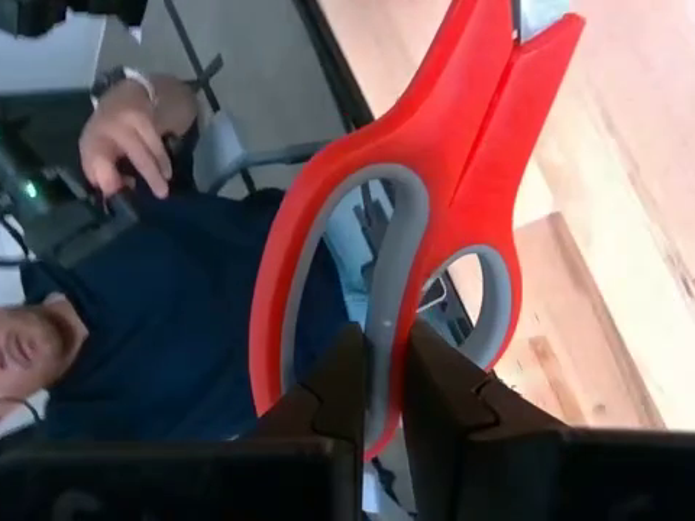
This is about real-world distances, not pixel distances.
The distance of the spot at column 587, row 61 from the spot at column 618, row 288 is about 119 millimeters.
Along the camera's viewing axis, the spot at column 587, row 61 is 234 millimeters out.
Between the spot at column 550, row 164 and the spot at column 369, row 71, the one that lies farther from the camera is the spot at column 369, row 71.
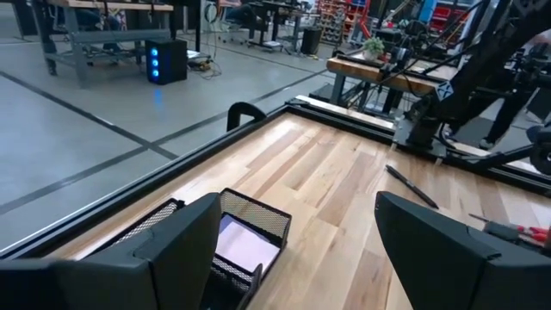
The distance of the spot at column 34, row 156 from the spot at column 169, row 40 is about 2136 millimeters.
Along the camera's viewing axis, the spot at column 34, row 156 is 1905 millimeters out.
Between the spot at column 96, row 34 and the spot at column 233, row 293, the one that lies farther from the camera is the spot at column 96, row 34.
